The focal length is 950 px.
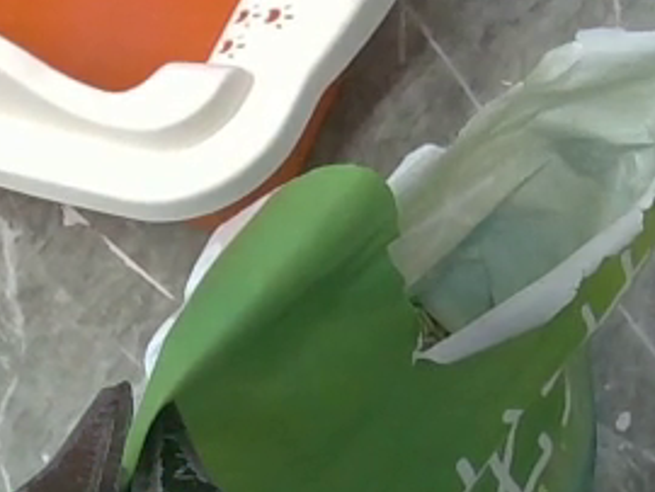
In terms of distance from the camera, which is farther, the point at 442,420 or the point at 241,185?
the point at 241,185

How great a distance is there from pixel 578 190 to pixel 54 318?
0.339 m

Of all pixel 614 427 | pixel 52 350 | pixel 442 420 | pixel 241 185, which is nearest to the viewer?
pixel 442 420

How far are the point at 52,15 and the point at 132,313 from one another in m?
0.214

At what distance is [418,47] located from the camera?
0.510 metres

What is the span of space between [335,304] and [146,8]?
0.440m

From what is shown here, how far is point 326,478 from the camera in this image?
168 millimetres

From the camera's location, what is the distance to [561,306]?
0.693 ft

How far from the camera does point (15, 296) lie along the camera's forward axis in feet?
1.636

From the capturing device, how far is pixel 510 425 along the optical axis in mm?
216

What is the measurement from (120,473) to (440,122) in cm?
40.0

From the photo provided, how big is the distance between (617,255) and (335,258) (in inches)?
3.34

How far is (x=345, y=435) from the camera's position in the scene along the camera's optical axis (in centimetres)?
17.1

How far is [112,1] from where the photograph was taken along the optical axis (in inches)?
22.46

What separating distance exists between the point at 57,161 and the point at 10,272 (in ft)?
0.484

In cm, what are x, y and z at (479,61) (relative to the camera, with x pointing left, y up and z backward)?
(-7.4, 9.2, -49.8)

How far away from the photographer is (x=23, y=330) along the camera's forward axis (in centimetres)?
48.8

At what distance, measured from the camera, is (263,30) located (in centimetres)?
39.5

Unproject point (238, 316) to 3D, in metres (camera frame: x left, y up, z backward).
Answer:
(0.013, -0.010, -0.139)

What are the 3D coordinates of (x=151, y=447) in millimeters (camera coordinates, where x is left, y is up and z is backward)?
(22, -25, -114)

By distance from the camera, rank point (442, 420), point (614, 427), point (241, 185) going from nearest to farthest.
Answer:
point (442, 420), point (241, 185), point (614, 427)

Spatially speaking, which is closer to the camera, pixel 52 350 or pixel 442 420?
pixel 442 420
